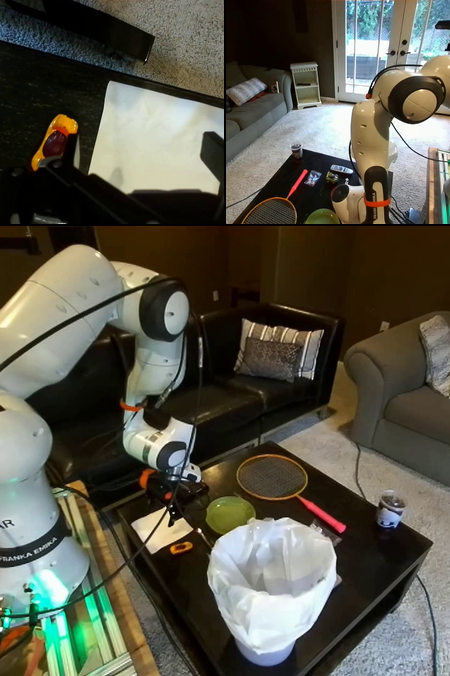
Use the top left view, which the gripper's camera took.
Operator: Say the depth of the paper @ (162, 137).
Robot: Looks like 11.1 inches.
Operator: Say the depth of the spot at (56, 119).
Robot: Looks like 10.0 inches.
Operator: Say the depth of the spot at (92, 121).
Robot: Looks like 10.6 inches.
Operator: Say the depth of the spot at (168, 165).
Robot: Looks like 11.2 inches.
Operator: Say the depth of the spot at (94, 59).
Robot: Looks like 26.8 inches.
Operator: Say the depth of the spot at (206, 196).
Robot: Looks like 3.8 inches.
